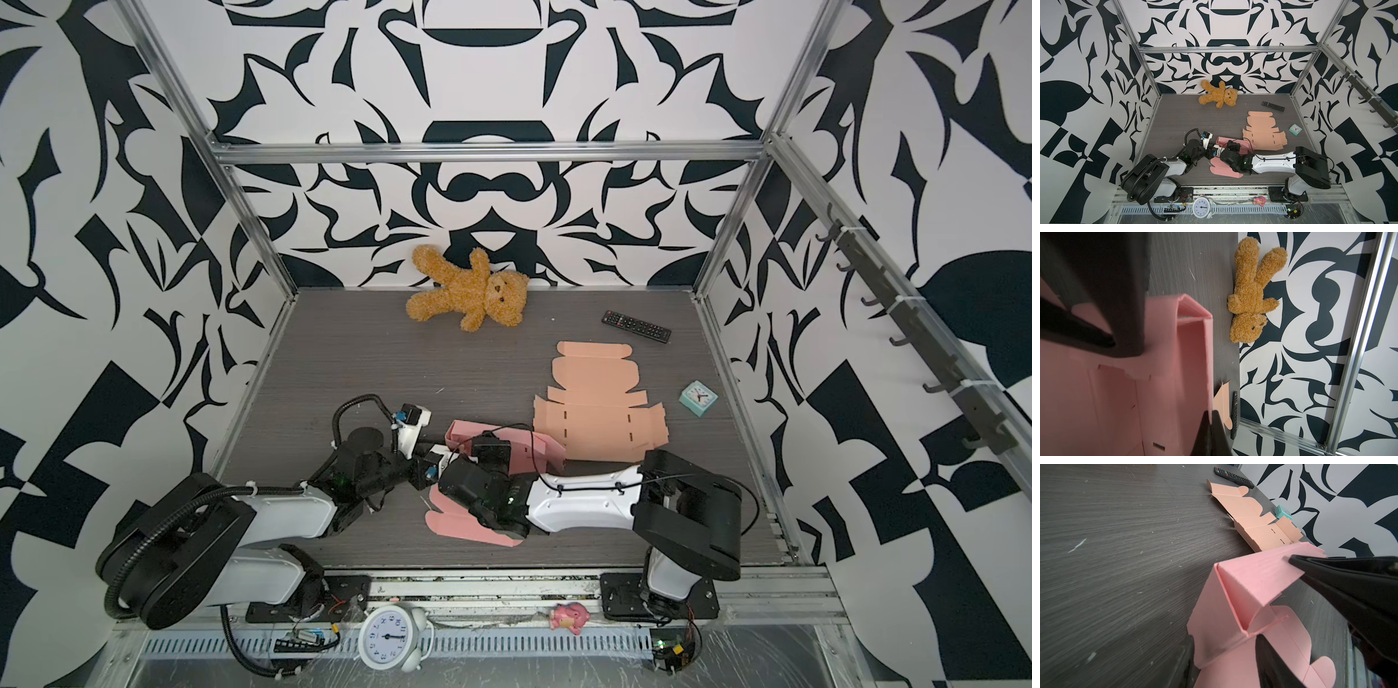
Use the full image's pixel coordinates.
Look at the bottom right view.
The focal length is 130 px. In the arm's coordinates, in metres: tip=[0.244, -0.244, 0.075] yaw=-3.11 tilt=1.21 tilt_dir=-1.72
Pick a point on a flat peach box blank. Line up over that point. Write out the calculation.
Flat peach box blank: pixel (1253, 528)
Going straight down, the gripper lands at: (1222, 643)
Offset right in the picture ≈ 0.121 m
Offset up in the picture ≈ 0.297 m
Picture right, in the arm's axes = (cos(yaw), sin(yaw)) = (cos(-3.11), sin(-3.11)) = (-1.000, -0.032)
Picture up, in the arm's axes = (-sin(yaw), cos(yaw)) = (0.032, -1.000)
Move = offset right · picture right + offset up · picture up = 0.121 · (-1.000, -0.032) + 0.297 · (0.032, -1.000) = (-0.111, -0.301) m
New position = tip + move = (0.244, -0.244) + (-0.111, -0.301) = (0.133, -0.545) m
Length of the move = √((-0.111)² + (-0.301)²) = 0.321 m
Lined up to begin with (within 0.02 m)? 0.321 ≥ 0.02, so no
